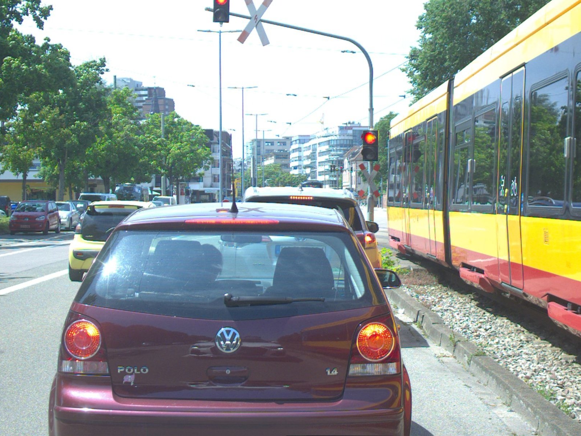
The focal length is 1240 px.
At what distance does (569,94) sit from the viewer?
11.2 metres

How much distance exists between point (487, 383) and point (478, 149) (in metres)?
7.03

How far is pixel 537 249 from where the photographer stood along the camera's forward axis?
12769mm

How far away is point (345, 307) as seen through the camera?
6.40 metres

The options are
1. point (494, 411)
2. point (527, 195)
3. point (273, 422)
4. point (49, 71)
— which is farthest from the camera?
point (49, 71)

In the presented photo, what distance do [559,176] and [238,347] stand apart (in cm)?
725

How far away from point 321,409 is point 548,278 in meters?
7.49

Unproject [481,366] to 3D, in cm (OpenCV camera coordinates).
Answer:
(171, 133, 1117)

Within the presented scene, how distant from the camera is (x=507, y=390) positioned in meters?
9.84

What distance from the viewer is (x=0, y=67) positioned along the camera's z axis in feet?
170

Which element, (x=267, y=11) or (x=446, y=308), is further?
(x=267, y=11)

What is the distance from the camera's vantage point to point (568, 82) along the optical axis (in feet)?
38.2

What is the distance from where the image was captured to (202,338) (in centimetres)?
516

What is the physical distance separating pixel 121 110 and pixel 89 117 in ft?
12.0

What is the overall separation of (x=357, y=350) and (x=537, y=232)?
7.86 metres

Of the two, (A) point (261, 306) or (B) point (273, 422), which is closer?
(B) point (273, 422)

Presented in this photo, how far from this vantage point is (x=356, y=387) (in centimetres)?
527

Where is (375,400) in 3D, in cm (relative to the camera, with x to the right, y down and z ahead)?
(36, 76, 522)

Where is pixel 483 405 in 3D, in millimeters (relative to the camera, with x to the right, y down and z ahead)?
(1445, 1395, 9348)

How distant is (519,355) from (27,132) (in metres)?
52.3

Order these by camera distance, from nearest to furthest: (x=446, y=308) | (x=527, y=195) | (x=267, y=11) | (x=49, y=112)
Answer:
(x=527, y=195) → (x=446, y=308) → (x=267, y=11) → (x=49, y=112)

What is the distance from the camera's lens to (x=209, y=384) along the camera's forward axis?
16.8ft

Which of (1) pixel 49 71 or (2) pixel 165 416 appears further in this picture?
(1) pixel 49 71
